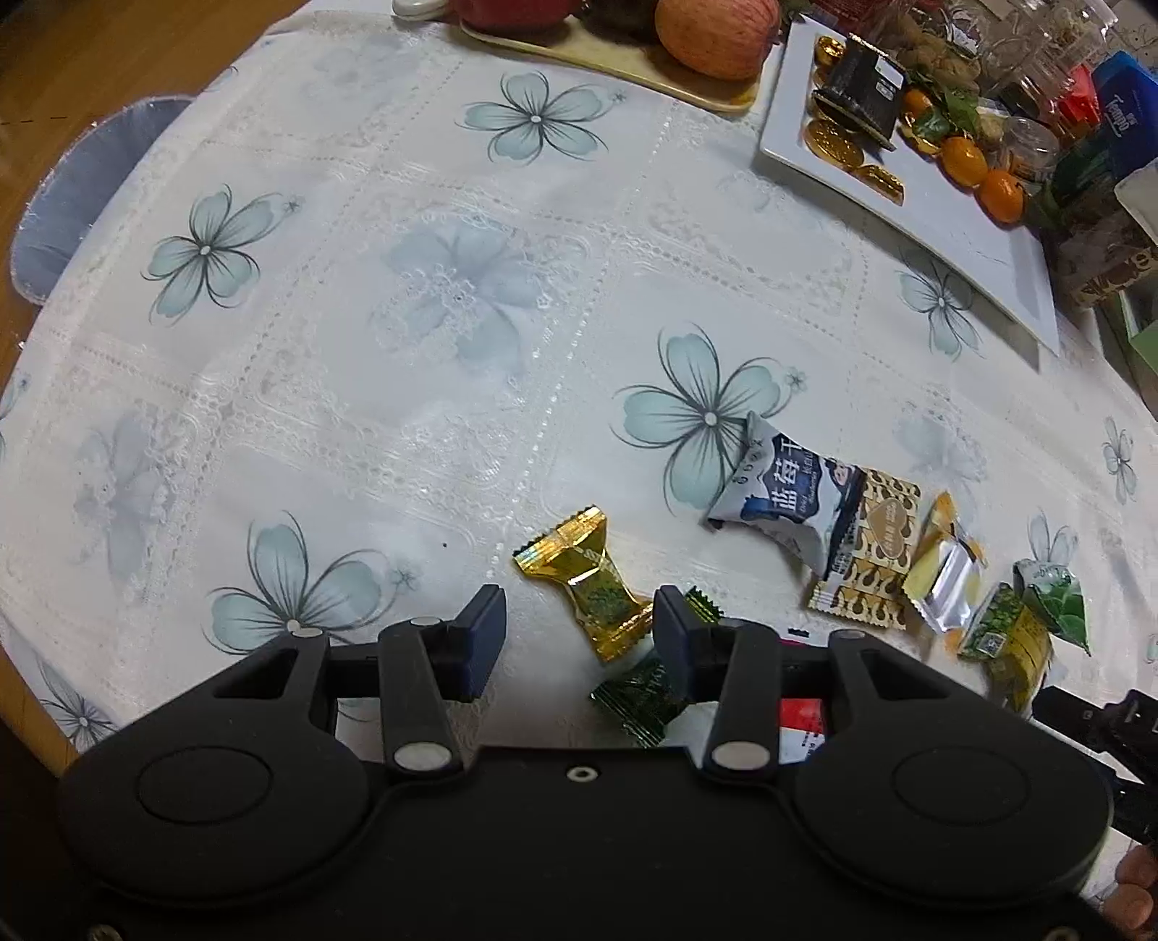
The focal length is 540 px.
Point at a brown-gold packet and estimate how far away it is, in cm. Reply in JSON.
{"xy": [569, 556], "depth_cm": 19.0}
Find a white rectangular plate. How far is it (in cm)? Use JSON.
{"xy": [1003, 263], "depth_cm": 27.8}
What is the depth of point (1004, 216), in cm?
27.9
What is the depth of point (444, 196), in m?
0.219
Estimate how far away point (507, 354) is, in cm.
20.8
